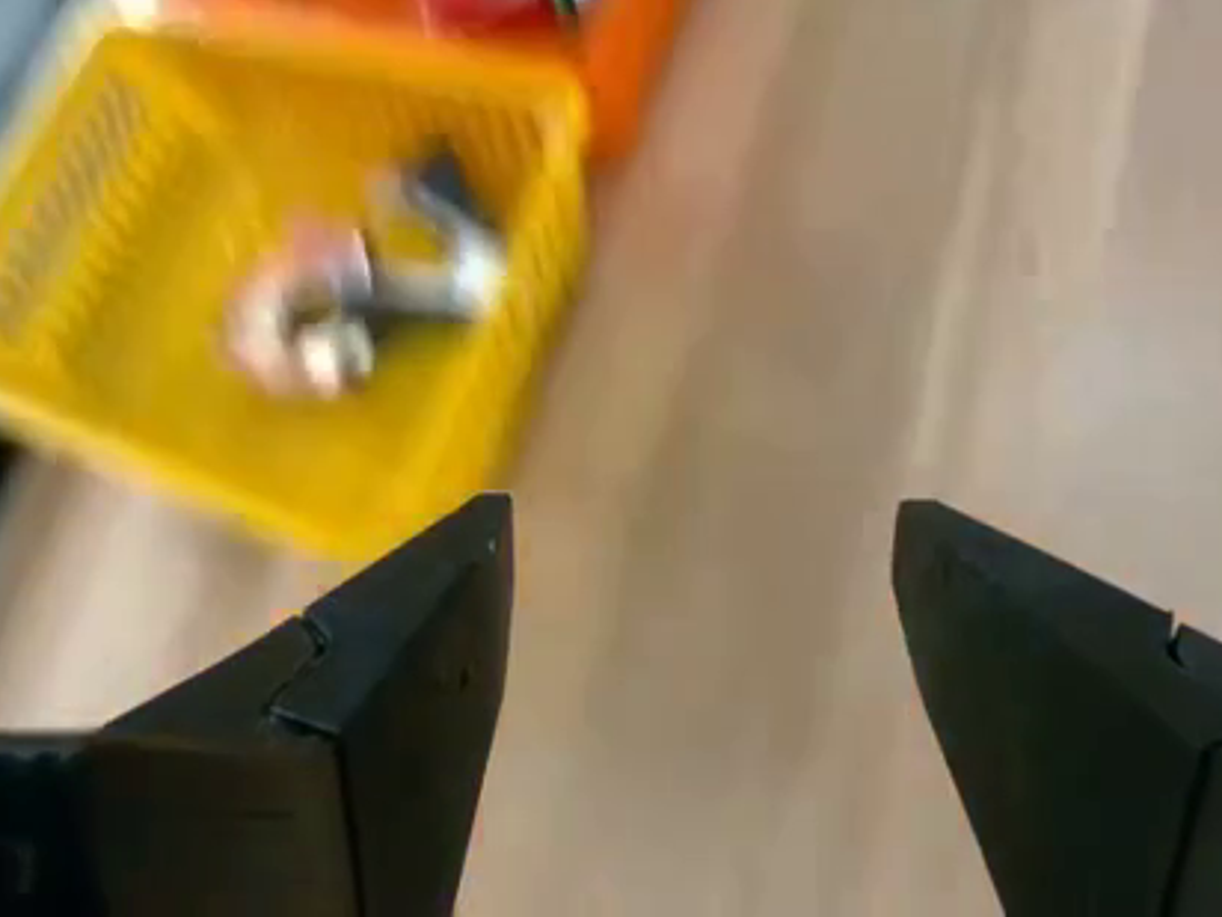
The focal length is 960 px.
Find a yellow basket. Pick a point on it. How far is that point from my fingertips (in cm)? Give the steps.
Where the fingertips would meet: at (721, 560), depth ≈ 11.0 cm
Yellow basket: at (200, 135), depth ≈ 28.4 cm
Forward = object depth - fingertip depth = 28.4 - 11.0 = 17.4 cm
Right of the fingertips ≈ -13.8 cm
Down from the fingertips ≈ -9.5 cm
Total distance = √(forward² + right² + down²) = √(17.4² + (-13.8)² + (-9.5)²) = 24.2 cm
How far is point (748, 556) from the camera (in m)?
0.23
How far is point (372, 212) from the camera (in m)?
0.28
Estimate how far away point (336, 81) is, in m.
0.24
